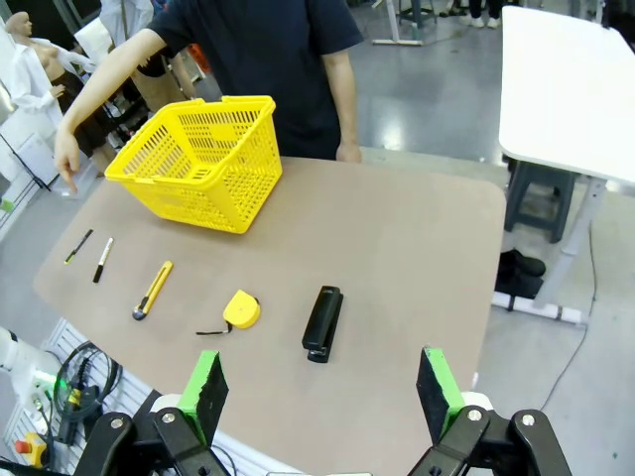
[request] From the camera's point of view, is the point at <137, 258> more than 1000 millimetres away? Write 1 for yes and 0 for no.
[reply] 0
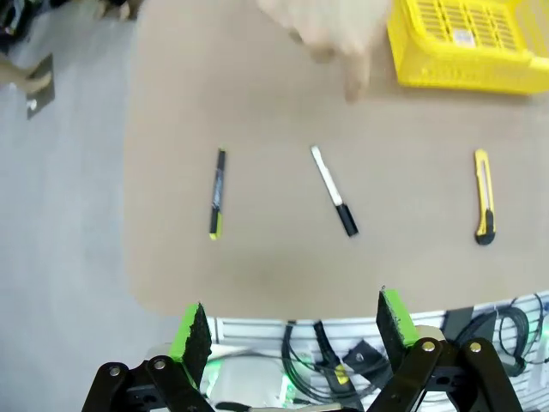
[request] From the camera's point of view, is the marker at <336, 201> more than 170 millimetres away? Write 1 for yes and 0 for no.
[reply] 1
